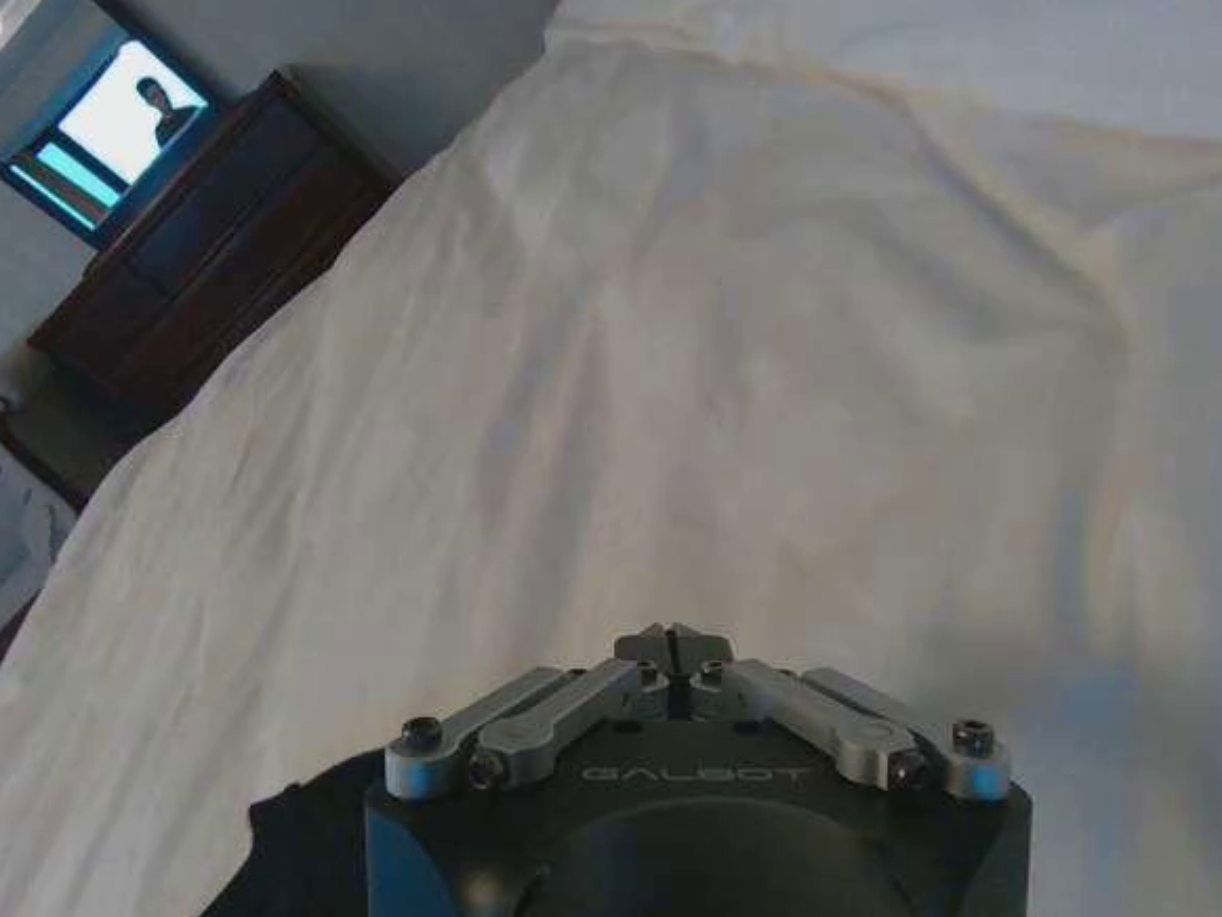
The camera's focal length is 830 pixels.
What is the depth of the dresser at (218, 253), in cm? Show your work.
Actual span ≈ 116.5 cm
Edges: (90, 392), (335, 128)
Apparent span = √((335 - 90)² + (392 - 128)²) = 360 px
Depth = focal length · actual span / apparent span = 830 · 116.5 / 360 = 268.6 cm
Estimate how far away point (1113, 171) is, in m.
0.32
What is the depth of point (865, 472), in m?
0.30
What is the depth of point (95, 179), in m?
2.76
